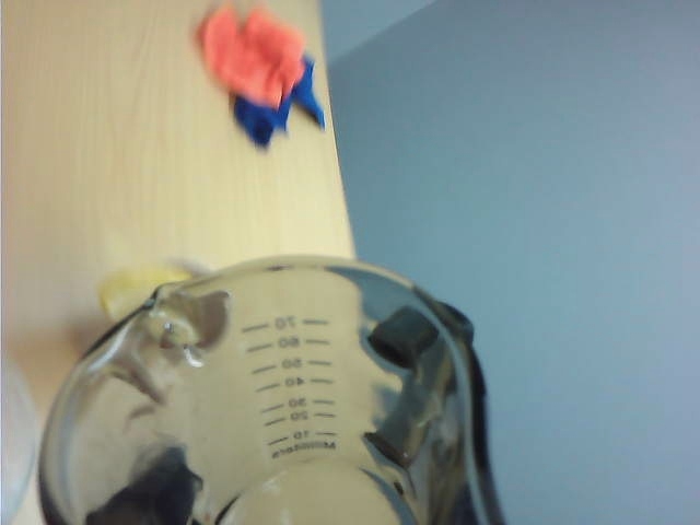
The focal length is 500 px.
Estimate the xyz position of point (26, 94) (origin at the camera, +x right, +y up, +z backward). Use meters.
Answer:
(-0.257, 0.130, -0.389)

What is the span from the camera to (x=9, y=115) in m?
0.372

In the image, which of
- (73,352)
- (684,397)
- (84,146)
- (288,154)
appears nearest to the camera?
(73,352)

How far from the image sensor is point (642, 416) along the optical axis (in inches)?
39.51

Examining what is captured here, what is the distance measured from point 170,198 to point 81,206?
0.306 feet

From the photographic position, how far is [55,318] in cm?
35.5

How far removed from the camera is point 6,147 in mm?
362

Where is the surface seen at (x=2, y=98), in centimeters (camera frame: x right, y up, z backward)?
(-26.4, 12.1, -37.0)

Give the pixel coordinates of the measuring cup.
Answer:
[273,404]

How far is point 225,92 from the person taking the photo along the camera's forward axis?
616mm

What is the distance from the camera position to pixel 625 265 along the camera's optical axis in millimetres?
1068

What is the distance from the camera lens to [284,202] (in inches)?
25.54

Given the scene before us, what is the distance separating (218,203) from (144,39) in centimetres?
18.4

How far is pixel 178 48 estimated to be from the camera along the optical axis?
563mm

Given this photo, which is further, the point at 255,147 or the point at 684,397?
the point at 684,397

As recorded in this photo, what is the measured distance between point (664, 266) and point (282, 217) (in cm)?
82.2

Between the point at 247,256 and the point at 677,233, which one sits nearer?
the point at 247,256

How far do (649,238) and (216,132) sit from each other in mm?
913
